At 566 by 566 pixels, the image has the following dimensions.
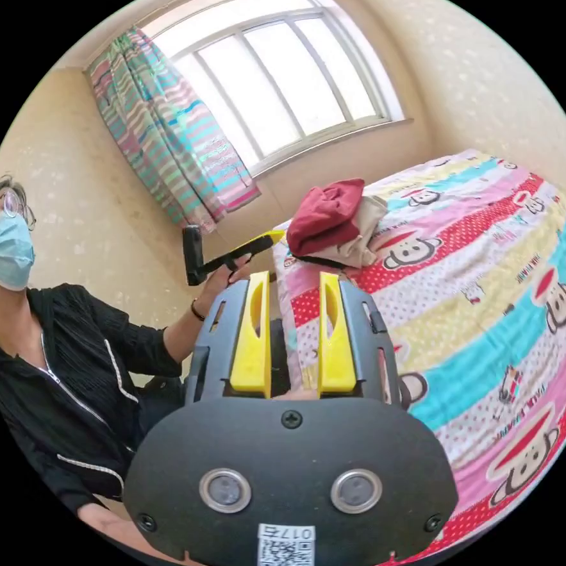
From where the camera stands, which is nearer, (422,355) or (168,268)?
(422,355)

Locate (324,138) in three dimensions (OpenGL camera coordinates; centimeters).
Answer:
(30.0, 110.0, -107.9)

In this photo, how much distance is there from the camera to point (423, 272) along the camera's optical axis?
37.5 centimetres

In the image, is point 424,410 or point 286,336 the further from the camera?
point 286,336

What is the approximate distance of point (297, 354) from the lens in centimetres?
41.2

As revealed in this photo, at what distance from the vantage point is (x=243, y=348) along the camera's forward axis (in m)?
0.072

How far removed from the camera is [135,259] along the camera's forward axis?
811 millimetres

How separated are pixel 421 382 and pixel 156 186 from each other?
1.713m

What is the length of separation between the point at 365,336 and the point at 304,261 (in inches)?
22.43

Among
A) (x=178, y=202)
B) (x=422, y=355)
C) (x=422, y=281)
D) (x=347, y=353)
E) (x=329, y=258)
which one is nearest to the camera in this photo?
(x=347, y=353)

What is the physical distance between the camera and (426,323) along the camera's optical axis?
0.965ft

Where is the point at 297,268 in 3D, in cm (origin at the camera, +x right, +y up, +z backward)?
(5.1, 5.2, -62.3)

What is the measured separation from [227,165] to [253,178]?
218 millimetres

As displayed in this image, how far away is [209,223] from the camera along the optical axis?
3.513ft

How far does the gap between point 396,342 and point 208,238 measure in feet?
4.910

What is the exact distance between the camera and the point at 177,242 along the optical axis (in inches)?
49.61

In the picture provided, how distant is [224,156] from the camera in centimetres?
97.4

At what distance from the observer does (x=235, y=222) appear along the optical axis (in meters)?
1.371

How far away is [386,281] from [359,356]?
1.406 feet

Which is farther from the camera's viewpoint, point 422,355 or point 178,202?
point 178,202

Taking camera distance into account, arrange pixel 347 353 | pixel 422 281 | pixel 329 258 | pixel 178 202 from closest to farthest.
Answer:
pixel 347 353 < pixel 422 281 < pixel 329 258 < pixel 178 202

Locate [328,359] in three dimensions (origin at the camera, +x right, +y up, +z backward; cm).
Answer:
(1.8, -3.1, -6.7)

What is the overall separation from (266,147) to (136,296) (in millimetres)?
1384
